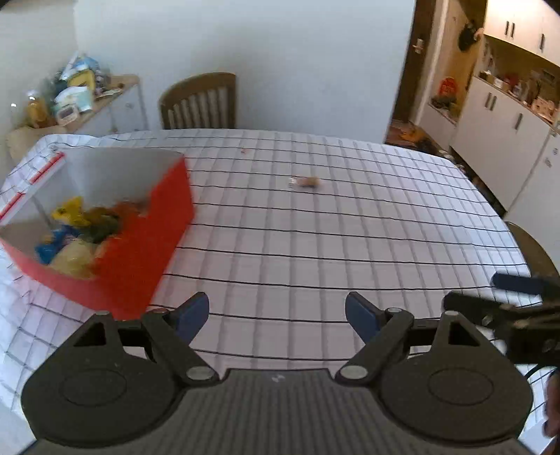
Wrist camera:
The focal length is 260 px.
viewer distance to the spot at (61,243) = 29.4 cm.
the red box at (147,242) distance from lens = 27.6 cm.
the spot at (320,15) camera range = 84.4 cm.
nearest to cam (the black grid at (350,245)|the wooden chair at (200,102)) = The black grid.
